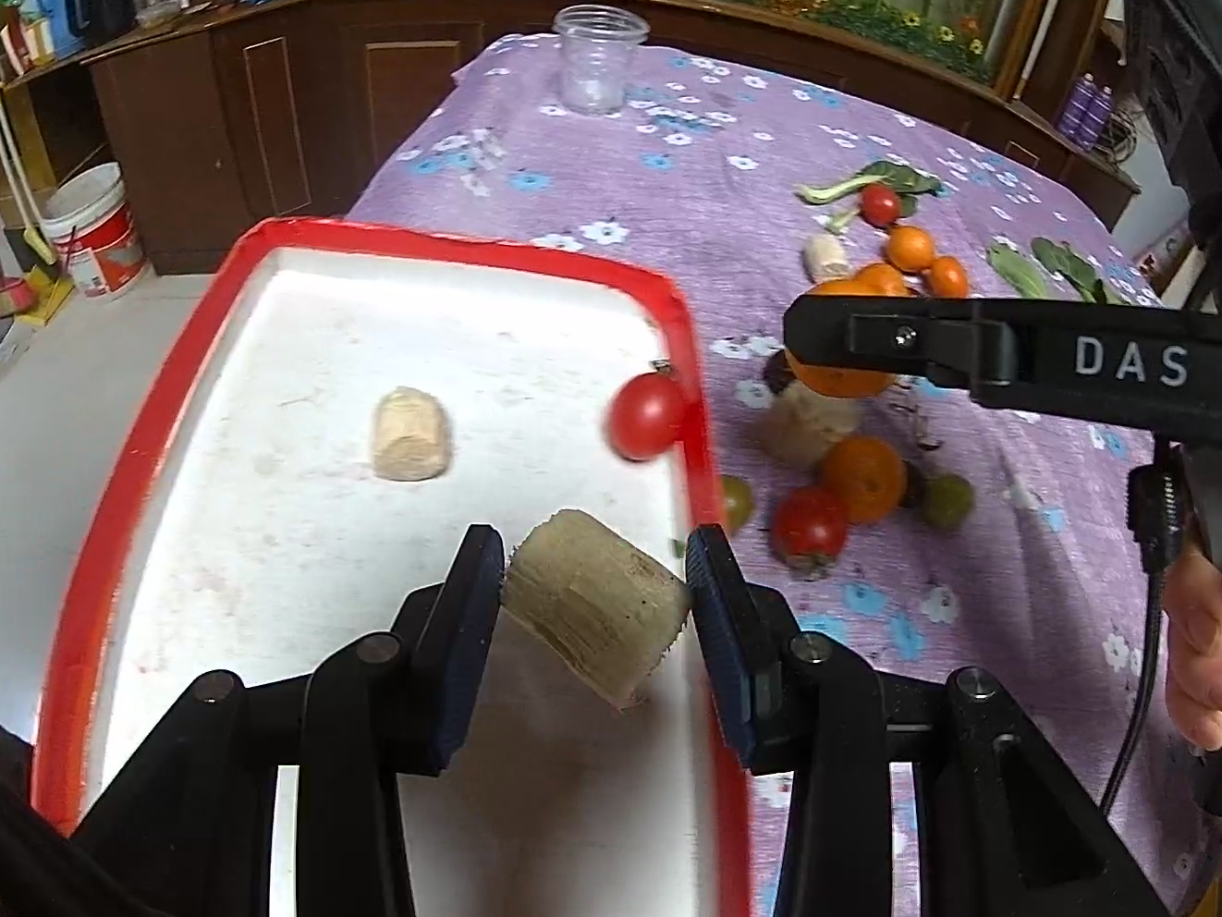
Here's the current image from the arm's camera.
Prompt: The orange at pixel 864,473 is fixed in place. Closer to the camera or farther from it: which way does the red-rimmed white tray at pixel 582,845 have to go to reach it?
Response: farther

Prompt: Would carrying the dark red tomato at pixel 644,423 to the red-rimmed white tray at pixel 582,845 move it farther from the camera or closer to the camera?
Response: closer

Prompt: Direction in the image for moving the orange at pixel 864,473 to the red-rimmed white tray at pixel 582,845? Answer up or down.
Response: down

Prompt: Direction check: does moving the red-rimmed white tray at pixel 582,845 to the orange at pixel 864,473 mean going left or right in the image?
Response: right

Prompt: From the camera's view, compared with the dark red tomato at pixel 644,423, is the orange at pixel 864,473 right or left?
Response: right

